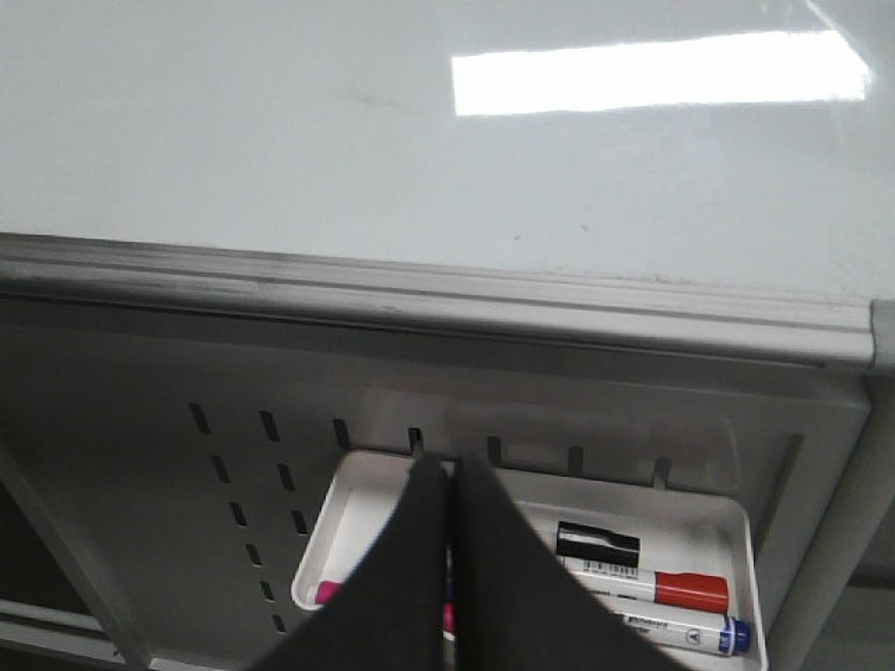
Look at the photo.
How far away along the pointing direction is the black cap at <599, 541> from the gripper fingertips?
168 millimetres.
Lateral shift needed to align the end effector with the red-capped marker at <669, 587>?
Right by 97 millimetres.
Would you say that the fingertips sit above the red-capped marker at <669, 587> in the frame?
Yes.
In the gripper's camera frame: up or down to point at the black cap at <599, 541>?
Down.
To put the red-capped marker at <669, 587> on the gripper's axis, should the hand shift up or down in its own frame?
Down.
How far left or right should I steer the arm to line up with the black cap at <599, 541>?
Right by 71 millimetres.
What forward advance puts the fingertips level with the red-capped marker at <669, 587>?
145 millimetres.
